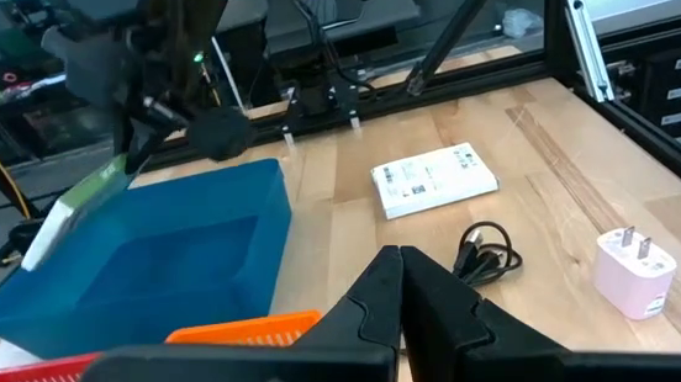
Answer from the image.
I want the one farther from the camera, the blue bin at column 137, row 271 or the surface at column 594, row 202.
the blue bin at column 137, row 271

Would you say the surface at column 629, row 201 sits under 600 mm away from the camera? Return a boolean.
true

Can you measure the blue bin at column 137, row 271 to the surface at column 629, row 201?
505 mm

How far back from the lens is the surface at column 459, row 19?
540 mm

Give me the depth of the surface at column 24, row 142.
3540 mm

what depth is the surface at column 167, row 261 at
454 mm

